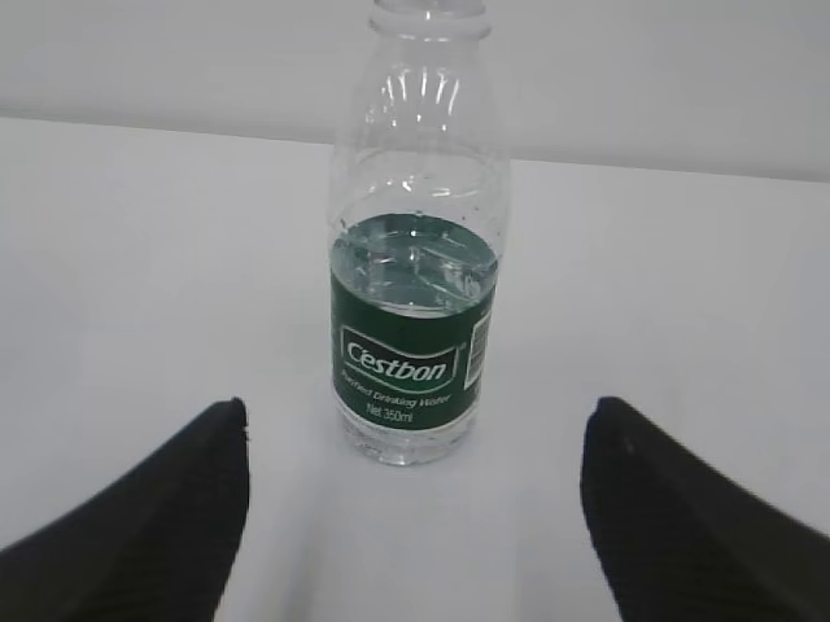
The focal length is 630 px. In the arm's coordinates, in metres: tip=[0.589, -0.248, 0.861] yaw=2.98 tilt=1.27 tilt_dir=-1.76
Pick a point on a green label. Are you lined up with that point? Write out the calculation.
Green label: pixel (407, 372)
Spot straight below the gripper: below the image
Offset right in the image ≈ 0.005 m
Offset up in the image ≈ 0.065 m
Image right, in the arm's axes = (cos(yaw), sin(yaw)) = (cos(2.98), sin(2.98)) = (-0.987, 0.161)
Image up, in the arm's axes = (-sin(yaw), cos(yaw)) = (-0.161, -0.987)
Move = offset right · image right + offset up · image up = 0.005 · (-0.987, 0.161) + 0.065 · (-0.161, -0.987) = (-0.015, -0.063) m
New position = tip + move = (0.589, -0.248) + (-0.015, -0.063) = (0.574, -0.311) m
Distance to move = √((-0.015)² + (-0.063)²) = 0.065 m
Lined up (within 0.02 m)? 0.065 ≥ 0.02, so no
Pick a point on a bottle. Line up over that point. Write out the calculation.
Bottle: pixel (396, 252)
Spot straight below the gripper: below the image
Offset right in the image ≈ -0.001 m
Offset up in the image ≈ 0.077 m
Image right, in the arm's axes = (cos(yaw), sin(yaw)) = (cos(2.98), sin(2.98)) = (-0.987, 0.161)
Image up, in the arm's axes = (-sin(yaw), cos(yaw)) = (-0.161, -0.987)
Move = offset right · image right + offset up · image up = -0.001 · (-0.987, 0.161) + 0.077 · (-0.161, -0.987) = (-0.011, -0.076) m
New position = tip + move = (0.589, -0.248) + (-0.011, -0.076) = (0.578, -0.324) m
Distance to move = √((-0.011)² + (-0.076)²) = 0.077 m
Lined up before moving (within 0.02 m)? 0.077 ≥ 0.02, so no
